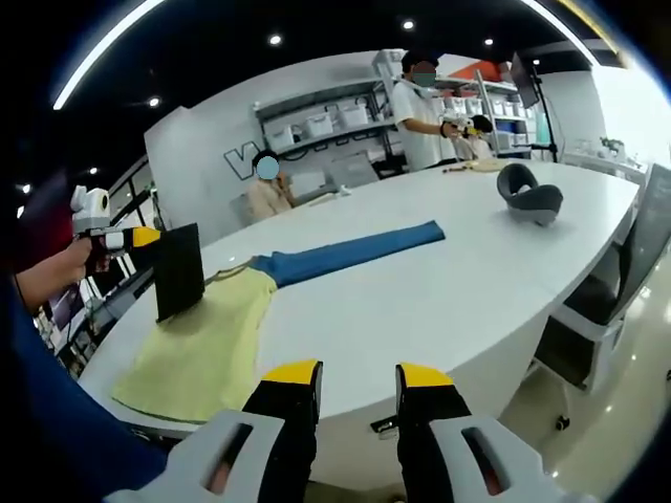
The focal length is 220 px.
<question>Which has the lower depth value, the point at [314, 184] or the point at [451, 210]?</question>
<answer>The point at [451, 210]</answer>
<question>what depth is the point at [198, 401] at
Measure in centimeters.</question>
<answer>About 17.4 centimeters</answer>
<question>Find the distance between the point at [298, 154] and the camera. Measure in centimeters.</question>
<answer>About 252.9 centimeters</answer>
